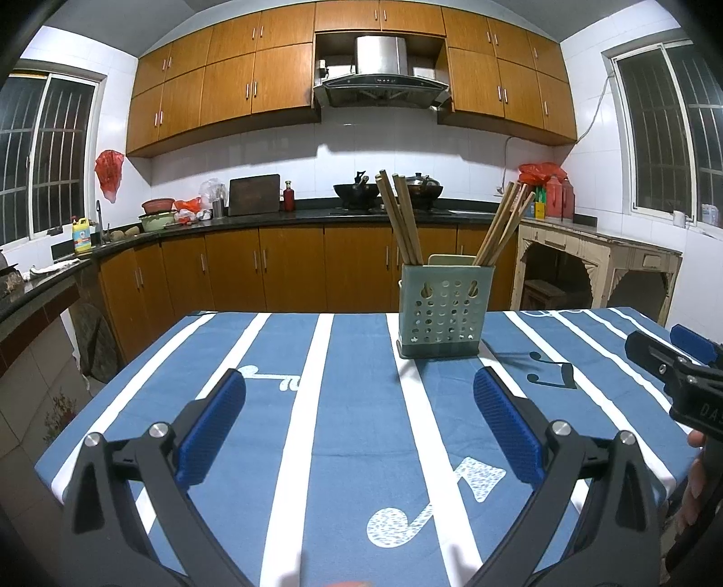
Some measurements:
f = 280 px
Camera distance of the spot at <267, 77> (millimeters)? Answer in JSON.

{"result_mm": 1359}

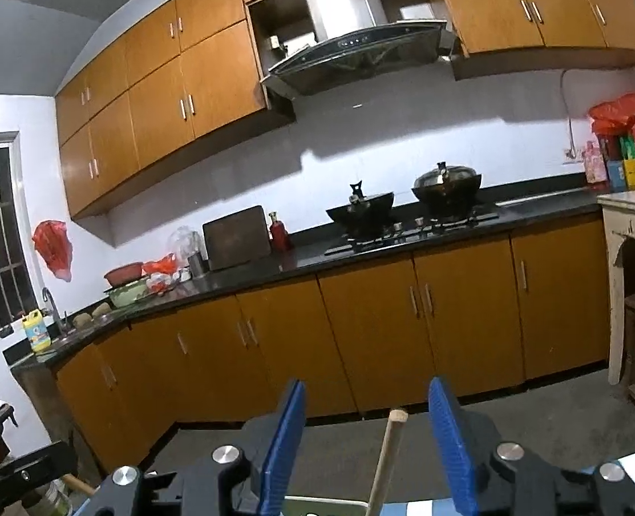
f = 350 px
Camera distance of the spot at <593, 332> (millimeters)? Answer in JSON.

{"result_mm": 1130}

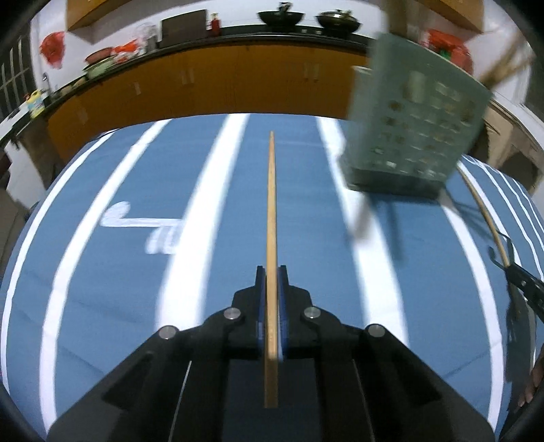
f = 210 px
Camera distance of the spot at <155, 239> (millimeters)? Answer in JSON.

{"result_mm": 148}

